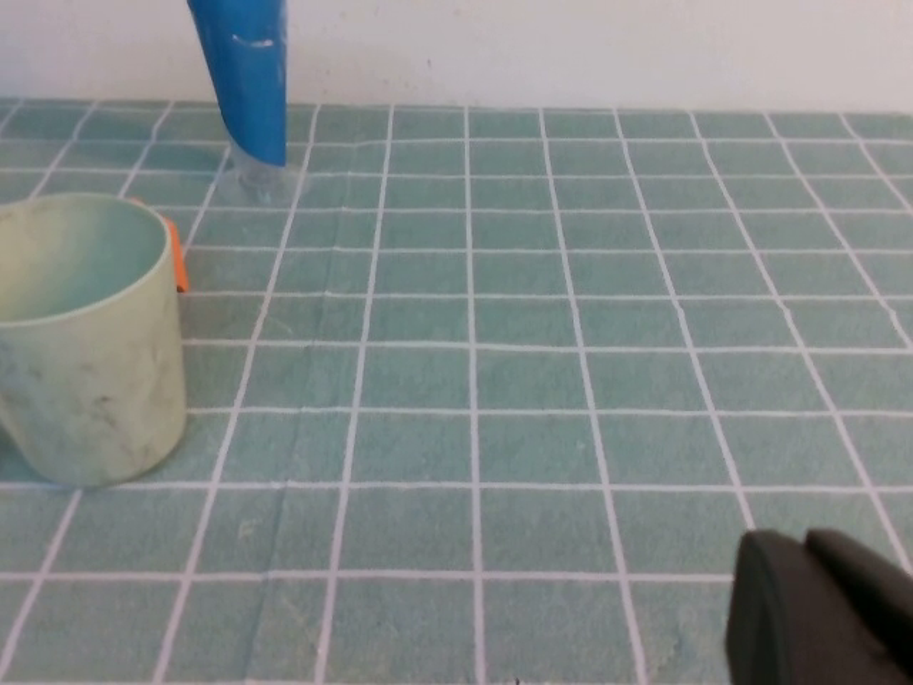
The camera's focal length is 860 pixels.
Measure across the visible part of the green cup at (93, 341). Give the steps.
Actual span: about 10.5 cm
Edges: (93, 194), (93, 485)
Span in pixels = 485 - 194 = 291 px
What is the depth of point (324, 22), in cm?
54.7
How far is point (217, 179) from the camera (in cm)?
50.1
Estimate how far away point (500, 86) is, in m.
0.570
